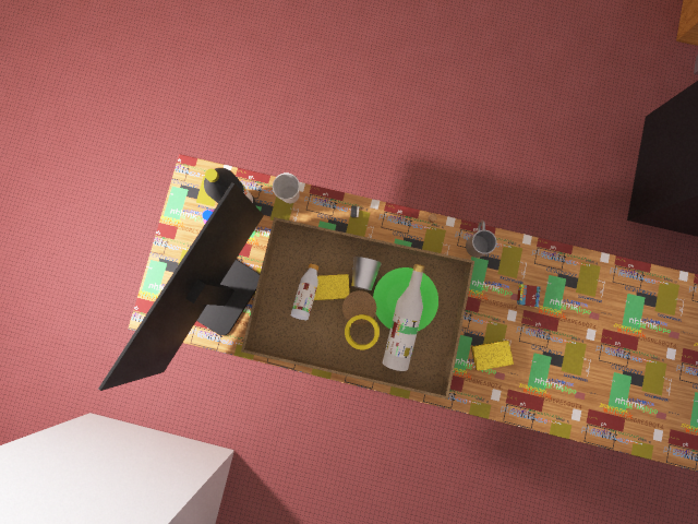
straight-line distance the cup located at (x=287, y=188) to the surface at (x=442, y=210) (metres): 1.06
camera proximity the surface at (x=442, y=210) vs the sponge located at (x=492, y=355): sponge located at (x=492, y=355)
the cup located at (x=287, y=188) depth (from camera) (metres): 1.44
